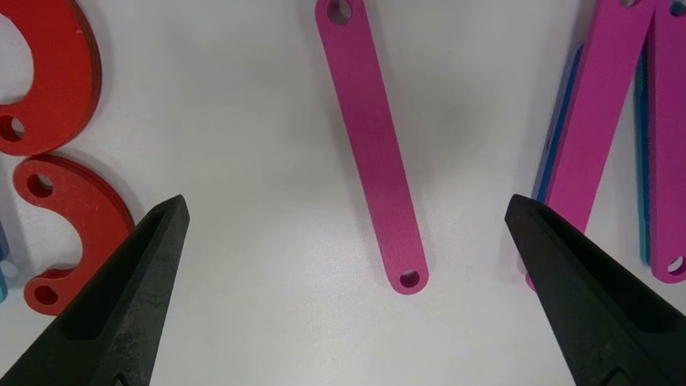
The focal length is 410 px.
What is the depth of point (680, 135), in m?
0.166
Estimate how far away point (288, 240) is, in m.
0.183
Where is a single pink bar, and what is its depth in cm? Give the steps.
Pixel: (370, 147)
Endpoints: (351, 150), (397, 138)
Size in the image = √((397 − 351)² + (150 − 138)²) = 48 px
Physical size ≈ 1.9 cm
Distance from the camera = focal length × physical size / size in the image = 410 × 1.9 / 48 = 16.2 cm
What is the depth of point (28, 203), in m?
0.161
